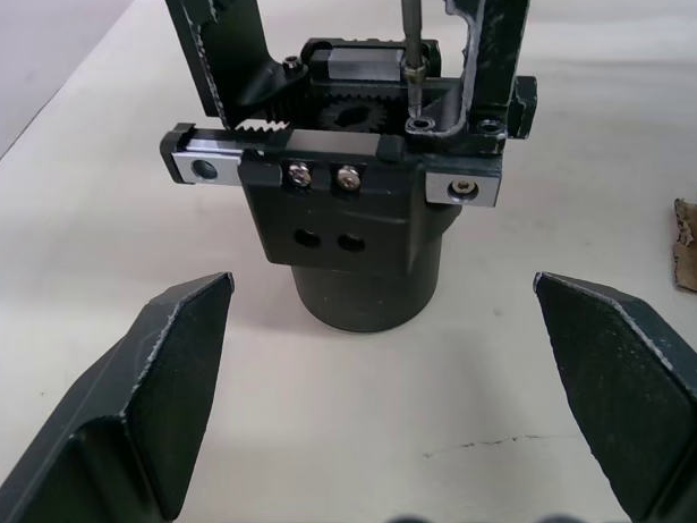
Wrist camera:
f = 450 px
The distance between the lens and point (36, 102) is 25.2 cm.
The distance from point (682, 183) to point (220, 24) is 16.6 cm.
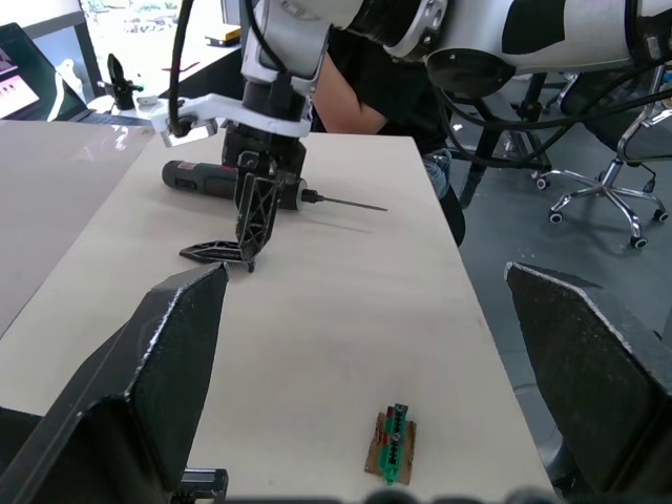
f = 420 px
The distance between the lens and point (650, 338) is 6.3 cm.
The distance from point (49, 310) to point (656, 355) is 40.1 cm.
